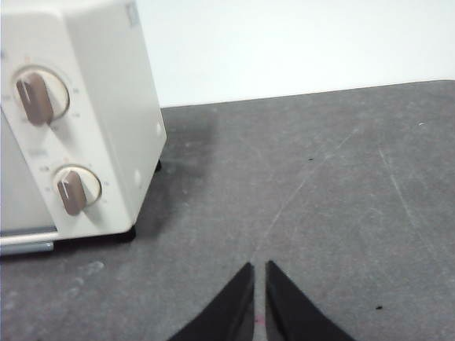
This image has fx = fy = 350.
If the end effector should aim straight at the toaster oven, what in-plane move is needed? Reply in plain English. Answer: Go 12.9 centimetres to the left and 1.4 centimetres up.
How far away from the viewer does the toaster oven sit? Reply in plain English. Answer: Somewhere near 26.3 centimetres.
